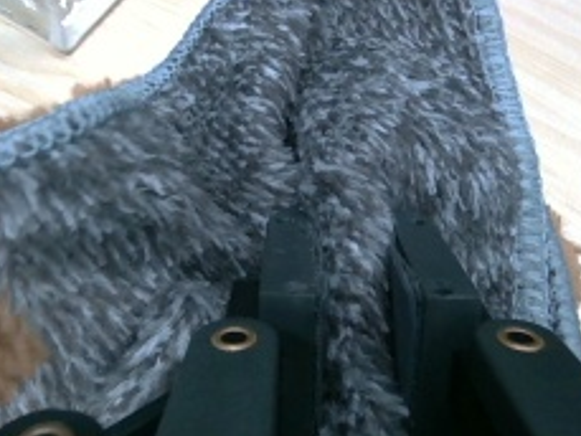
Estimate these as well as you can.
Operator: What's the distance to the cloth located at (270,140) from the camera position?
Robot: About 11.9 cm
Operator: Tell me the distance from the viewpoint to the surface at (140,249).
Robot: About 10.7 cm
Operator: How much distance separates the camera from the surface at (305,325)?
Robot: About 7.7 cm
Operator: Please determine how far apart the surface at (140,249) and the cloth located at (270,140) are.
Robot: About 3.6 cm
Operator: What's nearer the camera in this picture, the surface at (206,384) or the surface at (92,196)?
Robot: The surface at (206,384)
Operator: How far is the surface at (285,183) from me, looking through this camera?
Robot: About 11.5 cm
